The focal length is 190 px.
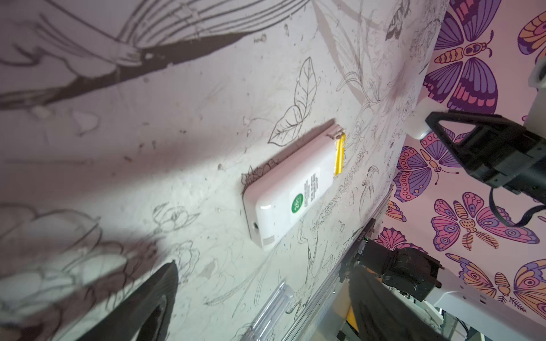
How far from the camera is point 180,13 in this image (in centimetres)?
7.5

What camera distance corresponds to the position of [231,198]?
12.4 centimetres

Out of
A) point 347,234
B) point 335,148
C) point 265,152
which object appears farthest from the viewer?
point 347,234

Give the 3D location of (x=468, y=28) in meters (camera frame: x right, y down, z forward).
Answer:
(0.508, -0.317, 0.471)

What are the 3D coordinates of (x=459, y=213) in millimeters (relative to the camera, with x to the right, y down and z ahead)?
(595, 133, 578)

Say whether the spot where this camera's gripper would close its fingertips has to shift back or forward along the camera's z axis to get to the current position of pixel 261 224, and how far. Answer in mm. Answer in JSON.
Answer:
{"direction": "forward", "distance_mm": 38}

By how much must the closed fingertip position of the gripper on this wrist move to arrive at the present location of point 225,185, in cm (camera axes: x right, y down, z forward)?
(-2.2, -4.0, 2.3)

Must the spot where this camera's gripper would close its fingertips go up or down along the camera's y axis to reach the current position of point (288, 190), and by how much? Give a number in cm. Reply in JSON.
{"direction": "up", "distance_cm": 3.5}

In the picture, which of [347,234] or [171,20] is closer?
[171,20]

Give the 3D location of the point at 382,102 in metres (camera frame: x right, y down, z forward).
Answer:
(0.189, -0.094, 0.299)

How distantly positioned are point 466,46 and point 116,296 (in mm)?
778

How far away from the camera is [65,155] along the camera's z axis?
64 millimetres

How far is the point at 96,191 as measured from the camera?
0.238 ft

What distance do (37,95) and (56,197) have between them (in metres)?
0.031

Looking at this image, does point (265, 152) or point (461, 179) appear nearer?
point (265, 152)

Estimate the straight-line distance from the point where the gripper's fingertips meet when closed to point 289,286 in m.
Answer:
0.158

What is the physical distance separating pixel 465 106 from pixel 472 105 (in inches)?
0.48

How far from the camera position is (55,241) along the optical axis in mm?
68

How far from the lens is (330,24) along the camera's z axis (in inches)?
5.73

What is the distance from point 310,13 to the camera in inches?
5.00

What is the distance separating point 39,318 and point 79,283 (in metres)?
0.014

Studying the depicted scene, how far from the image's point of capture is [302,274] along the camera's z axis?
0.878ft

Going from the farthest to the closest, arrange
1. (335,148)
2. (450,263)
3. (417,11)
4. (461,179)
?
(450,263)
(461,179)
(417,11)
(335,148)

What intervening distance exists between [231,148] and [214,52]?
4.6cm

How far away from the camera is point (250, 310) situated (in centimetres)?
18.9

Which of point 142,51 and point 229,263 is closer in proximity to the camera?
point 142,51

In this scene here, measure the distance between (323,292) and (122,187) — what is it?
42.0 centimetres
